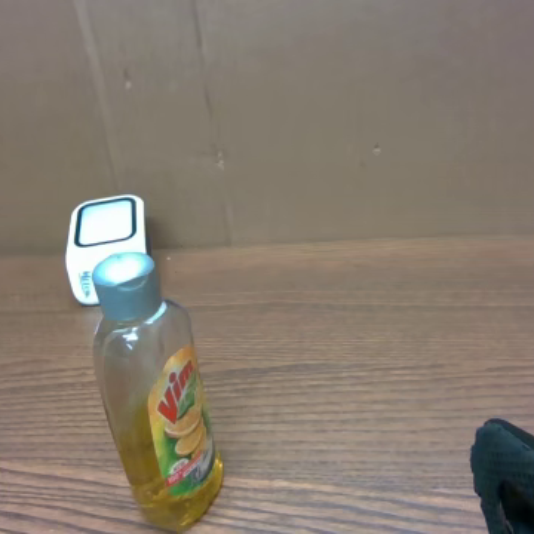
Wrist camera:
How far away from the viewer does the bottle at 144,347 sit, in centimetres? Reply in plain English.
Answer: The camera sees the bottle at 144,347 at a depth of 24.0 cm.
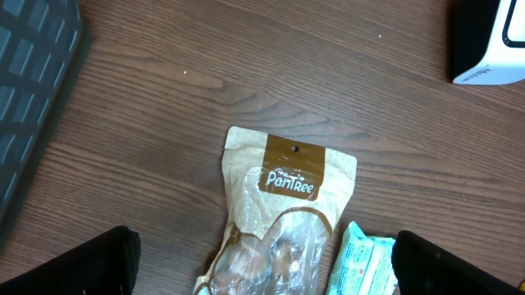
How far away from the viewer does the teal packet at 363,275 sit, in centimetres? Reply in plain English.
Answer: The camera sees the teal packet at 363,275 at a depth of 28.9 cm.
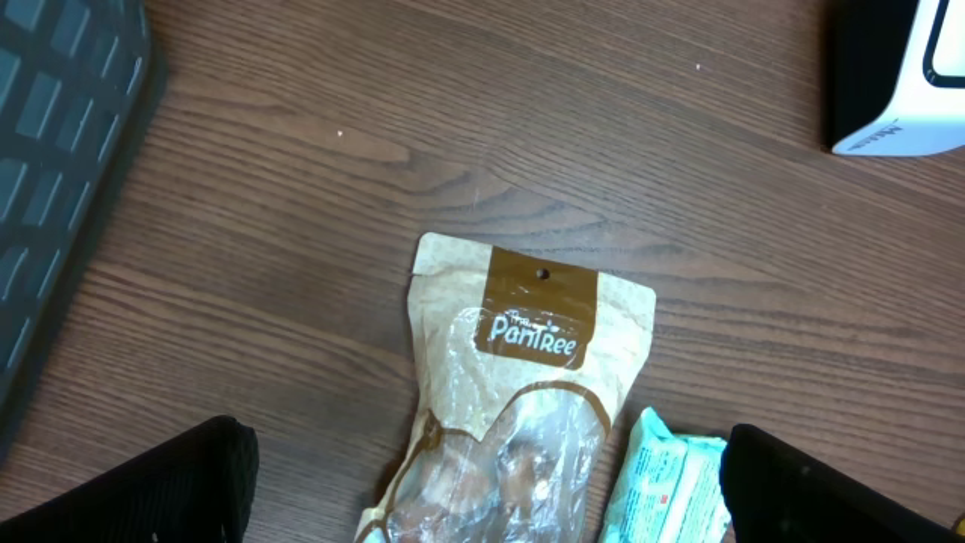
How far away from the viewer does the snack bag at 534,326 sit, in centimetres? Reply in plain English.
Answer: The camera sees the snack bag at 534,326 at a depth of 28.4 cm.
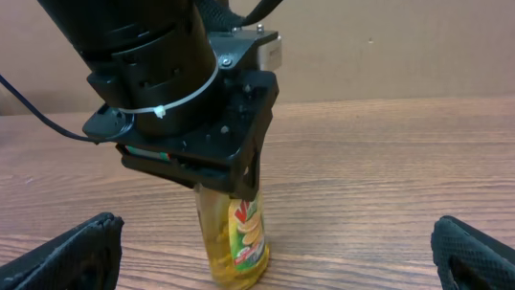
How far away from the viewer does the bottle at 231,217 sit, in centimetres? Reply in plain English.
Answer: The camera sees the bottle at 231,217 at a depth of 24.1 cm.
